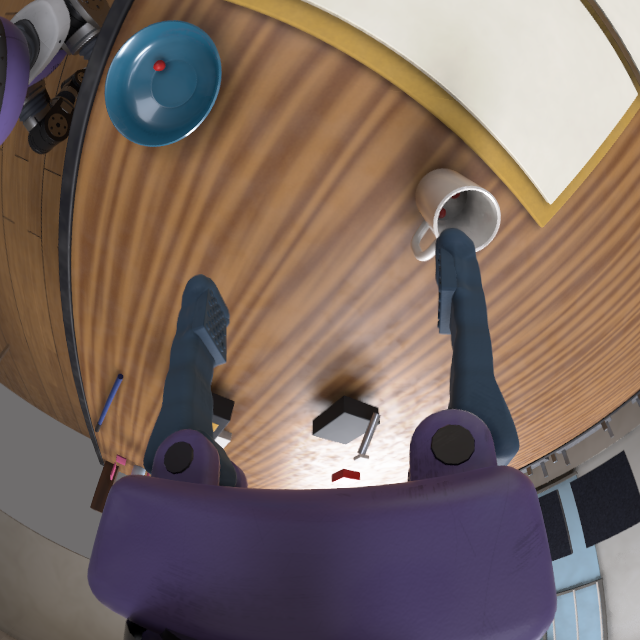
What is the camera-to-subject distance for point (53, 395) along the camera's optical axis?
92.26 inches

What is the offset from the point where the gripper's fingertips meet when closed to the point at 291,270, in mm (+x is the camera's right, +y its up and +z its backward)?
(-41, 48, -273)

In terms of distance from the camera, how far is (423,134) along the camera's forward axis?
0.908ft

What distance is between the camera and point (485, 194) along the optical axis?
0.245 metres

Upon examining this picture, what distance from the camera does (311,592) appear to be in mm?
29

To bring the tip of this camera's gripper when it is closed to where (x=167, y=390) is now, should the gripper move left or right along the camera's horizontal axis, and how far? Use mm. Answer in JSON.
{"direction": "left", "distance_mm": 51}

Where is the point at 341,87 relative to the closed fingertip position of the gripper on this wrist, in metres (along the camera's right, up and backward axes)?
(0.021, 0.226, -0.114)

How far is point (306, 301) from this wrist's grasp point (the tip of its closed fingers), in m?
0.309

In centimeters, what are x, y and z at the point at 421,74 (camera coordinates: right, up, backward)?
(10.5, 25.4, -22.2)

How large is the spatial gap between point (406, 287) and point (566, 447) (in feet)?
7.442

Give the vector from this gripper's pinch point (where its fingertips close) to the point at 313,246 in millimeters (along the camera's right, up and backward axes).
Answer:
(-10, 75, -247)

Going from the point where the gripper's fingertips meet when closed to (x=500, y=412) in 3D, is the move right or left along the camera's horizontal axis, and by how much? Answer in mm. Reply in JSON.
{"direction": "right", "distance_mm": 39}

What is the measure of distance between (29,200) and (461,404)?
1955 mm

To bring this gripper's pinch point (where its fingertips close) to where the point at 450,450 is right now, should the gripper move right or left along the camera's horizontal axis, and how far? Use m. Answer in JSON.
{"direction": "right", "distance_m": 0.024}

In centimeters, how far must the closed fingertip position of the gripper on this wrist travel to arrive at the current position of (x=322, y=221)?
24.5

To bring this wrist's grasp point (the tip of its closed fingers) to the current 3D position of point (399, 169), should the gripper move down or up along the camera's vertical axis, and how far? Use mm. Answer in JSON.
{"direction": "up", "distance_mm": 154}

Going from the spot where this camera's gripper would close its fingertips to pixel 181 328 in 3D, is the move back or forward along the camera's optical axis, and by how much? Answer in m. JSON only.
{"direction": "back", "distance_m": 0.022}

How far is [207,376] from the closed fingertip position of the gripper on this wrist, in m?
0.067

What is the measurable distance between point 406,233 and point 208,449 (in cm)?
35.9

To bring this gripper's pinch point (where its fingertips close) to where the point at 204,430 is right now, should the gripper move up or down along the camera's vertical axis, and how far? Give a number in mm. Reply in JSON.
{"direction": "down", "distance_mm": 55}
